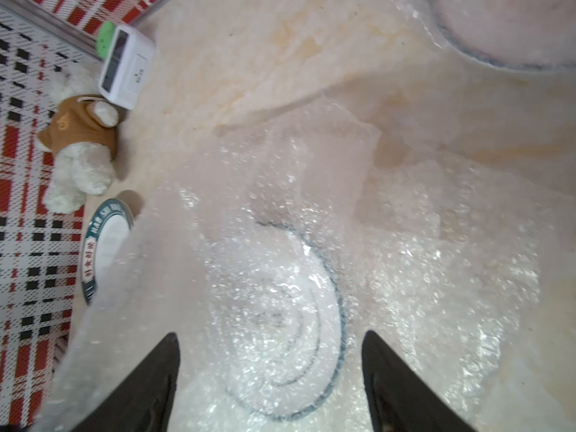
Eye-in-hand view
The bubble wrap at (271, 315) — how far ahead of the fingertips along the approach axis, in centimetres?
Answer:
12.7
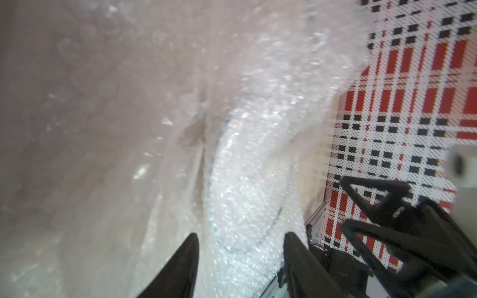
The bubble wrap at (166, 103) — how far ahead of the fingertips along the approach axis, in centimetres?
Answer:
6.5
